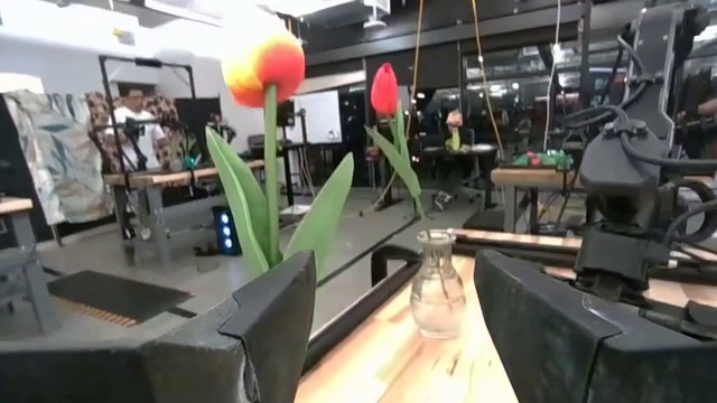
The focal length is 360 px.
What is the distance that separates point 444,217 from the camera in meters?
4.233

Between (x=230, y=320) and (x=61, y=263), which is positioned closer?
(x=230, y=320)

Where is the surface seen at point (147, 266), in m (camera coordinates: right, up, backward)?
(-1.948, -0.563, -3.263)

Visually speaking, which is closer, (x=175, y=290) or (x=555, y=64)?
(x=175, y=290)

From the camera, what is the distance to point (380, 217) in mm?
4499

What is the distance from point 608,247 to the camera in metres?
0.314

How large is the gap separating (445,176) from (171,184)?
10.579 ft

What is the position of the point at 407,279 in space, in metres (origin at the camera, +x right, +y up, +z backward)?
(0.079, -0.131, -0.640)

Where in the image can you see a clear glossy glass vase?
[436,284]

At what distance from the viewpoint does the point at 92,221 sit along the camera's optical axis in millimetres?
4113

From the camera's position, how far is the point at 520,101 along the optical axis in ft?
15.252

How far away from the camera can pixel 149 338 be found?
210.0 cm

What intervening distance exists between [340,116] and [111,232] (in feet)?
11.201

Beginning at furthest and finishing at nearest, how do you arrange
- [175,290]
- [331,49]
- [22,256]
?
[331,49]
[175,290]
[22,256]

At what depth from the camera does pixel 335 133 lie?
5550 mm

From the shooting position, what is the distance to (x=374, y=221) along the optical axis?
4350mm

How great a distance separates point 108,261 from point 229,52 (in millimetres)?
4176

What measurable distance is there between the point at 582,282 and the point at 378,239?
3.356 m
